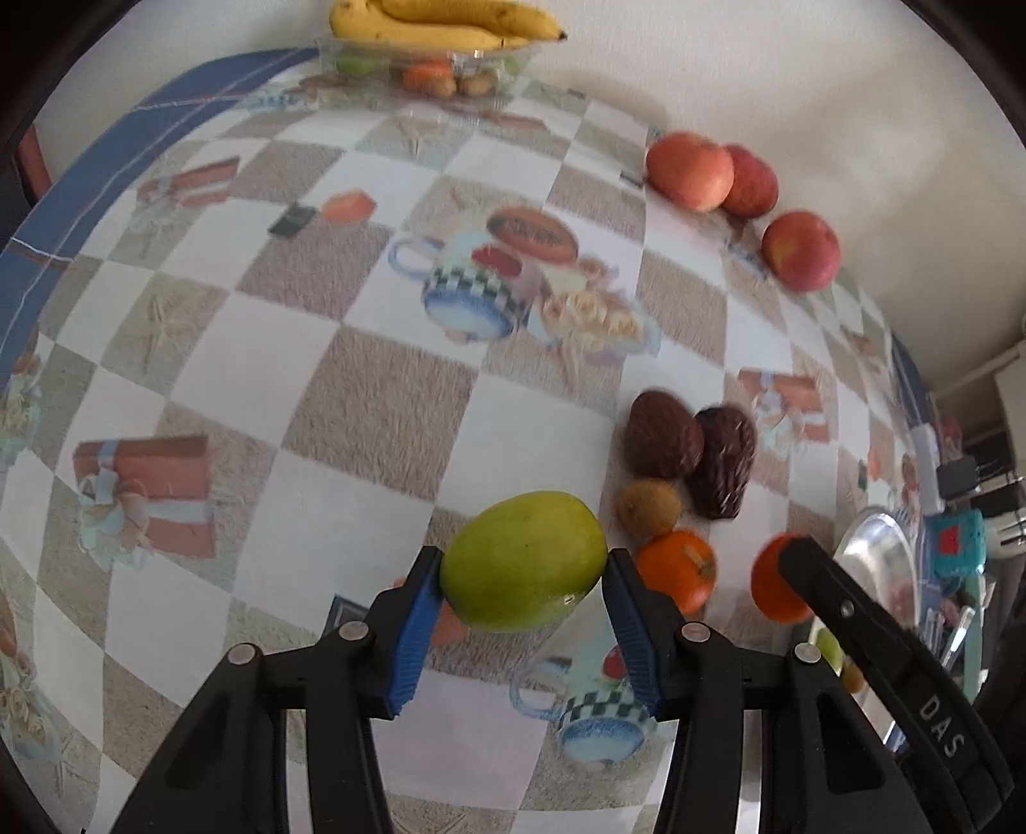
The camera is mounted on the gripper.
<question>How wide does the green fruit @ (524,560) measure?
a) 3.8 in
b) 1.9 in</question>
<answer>b)</answer>
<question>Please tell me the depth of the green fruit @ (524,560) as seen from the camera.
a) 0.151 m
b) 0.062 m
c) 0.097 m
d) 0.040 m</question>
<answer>c)</answer>
